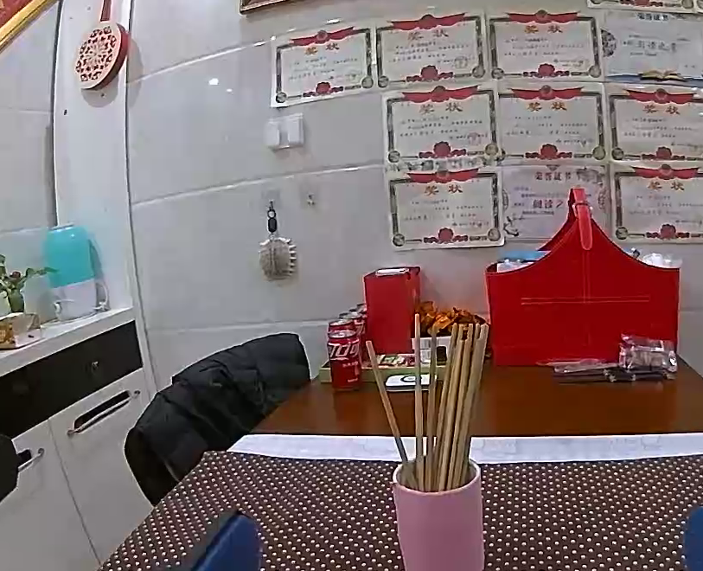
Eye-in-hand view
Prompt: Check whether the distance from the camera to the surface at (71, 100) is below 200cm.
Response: yes

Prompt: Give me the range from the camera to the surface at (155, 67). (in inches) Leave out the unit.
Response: 58.2

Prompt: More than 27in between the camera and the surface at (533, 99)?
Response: yes

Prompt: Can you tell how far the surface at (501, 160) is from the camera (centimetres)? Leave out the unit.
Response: 122.3

